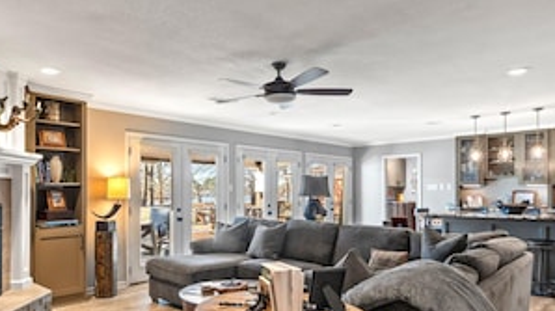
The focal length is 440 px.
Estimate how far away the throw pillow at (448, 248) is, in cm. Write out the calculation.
Edge pixels: (431, 259), (467, 235)
Real span ~ 37.6 cm
Span in pixels = sqrt((467 - 431)**2 + (259 - 235)**2) = 43 px
Depth = focal length * real span / span in pixels = 440 * 37.6 / 43 = 384.7 cm
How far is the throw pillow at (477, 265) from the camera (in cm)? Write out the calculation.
Edge pixels: (450, 263), (499, 264)
Real span ~ 32.0 cm
Span in pixels = sqrt((499 - 450)**2 + (264 - 263)**2) = 49 px
Depth = focal length * real span / span in pixels = 440 * 32.0 / 49 = 287.3 cm
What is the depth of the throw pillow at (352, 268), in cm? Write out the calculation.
Edge pixels: (341, 290), (372, 270)
Real span ~ 18.9 cm
Span in pixels = sqrt((372 - 341)**2 + (290 - 270)**2) = 37 px
Depth = focal length * real span / span in pixels = 440 * 18.9 / 37 = 224.8 cm
